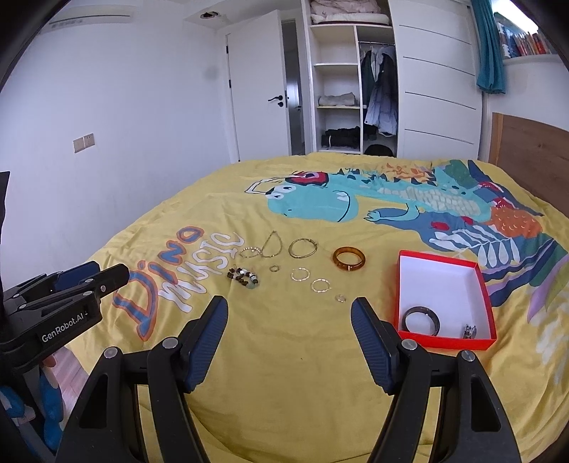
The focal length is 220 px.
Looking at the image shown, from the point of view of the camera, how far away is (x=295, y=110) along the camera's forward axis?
1.85 metres

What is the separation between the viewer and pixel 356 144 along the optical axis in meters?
1.62

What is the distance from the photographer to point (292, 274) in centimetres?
46.7

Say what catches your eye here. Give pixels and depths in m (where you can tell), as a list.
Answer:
- yellow dinosaur bedspread (285, 356): 0.303 m
- open wardrobe (352, 89): 1.623 m
- amber bangle (349, 258)
- white door (263, 89): 1.743 m
- red box (446, 291): 0.365 m
- wooden headboard (533, 150)

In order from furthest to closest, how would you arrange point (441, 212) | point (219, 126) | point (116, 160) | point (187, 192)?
point (219, 126) → point (116, 160) → point (187, 192) → point (441, 212)

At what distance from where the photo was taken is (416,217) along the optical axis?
0.61 m

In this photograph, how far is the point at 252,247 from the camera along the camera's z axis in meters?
0.55

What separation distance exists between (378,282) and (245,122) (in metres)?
2.31

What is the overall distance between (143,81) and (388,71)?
6.339 ft

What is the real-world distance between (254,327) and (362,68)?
186.9 cm

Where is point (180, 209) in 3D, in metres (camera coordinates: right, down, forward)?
(-0.446, -0.135, 0.813)

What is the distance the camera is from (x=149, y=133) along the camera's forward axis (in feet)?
4.46

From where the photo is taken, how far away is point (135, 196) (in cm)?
137.6

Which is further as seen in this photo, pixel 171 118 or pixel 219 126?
pixel 219 126

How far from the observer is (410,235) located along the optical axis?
52.3cm

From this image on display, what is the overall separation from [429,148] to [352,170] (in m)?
0.93

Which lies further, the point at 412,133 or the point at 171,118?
the point at 171,118

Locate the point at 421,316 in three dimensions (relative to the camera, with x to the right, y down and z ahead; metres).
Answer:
(0.240, 0.133, 0.332)
